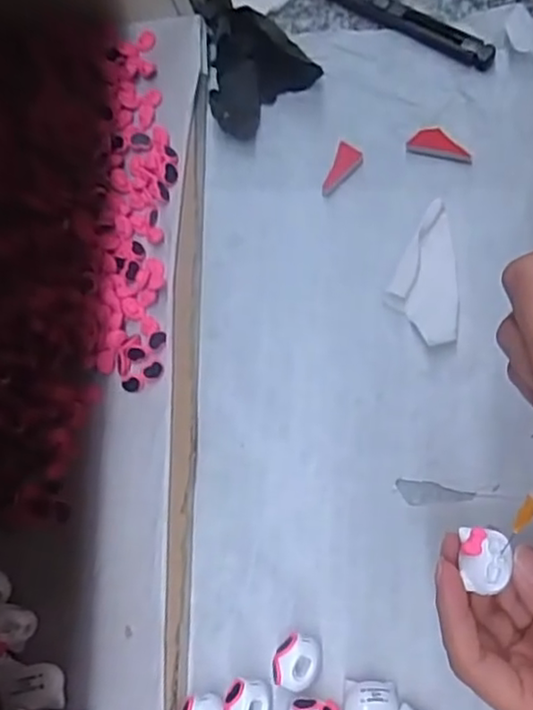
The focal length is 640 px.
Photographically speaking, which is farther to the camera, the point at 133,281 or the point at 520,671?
the point at 133,281

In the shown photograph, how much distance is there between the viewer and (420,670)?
282 mm

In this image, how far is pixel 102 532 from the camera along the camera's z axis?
34.0 cm

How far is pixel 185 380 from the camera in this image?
35.7cm

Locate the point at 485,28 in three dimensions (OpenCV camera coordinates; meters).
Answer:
(0.137, -0.195, 0.408)

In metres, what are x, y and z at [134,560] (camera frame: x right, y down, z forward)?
(-0.063, 0.105, 0.328)

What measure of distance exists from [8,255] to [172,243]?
3.23 inches

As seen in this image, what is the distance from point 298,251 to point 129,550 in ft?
0.621

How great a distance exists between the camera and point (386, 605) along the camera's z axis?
11.77 inches

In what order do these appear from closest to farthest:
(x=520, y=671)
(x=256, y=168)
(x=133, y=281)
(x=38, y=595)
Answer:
(x=520, y=671) < (x=38, y=595) < (x=133, y=281) < (x=256, y=168)

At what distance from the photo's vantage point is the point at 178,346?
365 millimetres

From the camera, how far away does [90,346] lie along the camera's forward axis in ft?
1.209

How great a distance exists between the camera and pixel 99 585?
329 millimetres

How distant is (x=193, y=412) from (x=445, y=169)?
0.202m

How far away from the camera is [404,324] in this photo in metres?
0.352

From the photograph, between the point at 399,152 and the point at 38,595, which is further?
the point at 399,152

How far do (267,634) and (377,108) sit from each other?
0.310 meters

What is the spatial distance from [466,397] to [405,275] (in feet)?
0.256

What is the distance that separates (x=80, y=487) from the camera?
35.1 cm

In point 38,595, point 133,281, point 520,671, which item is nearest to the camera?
point 520,671

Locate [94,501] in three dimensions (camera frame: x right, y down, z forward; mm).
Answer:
(-85, 79, 347)

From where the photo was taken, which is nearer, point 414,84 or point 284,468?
point 284,468

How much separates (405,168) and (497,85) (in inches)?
3.10
